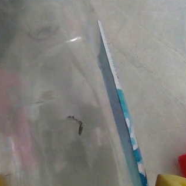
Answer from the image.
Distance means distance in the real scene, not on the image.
pixel (x=50, y=61) → pixel (x=70, y=74) length - 0.5 in
pixel (x=50, y=61) camera range - 5.0 in
distance between pixel (x=79, y=9) and pixel (x=57, y=88) - 2.1 in
measured depth of pixel (x=70, y=74) - 4.9 in
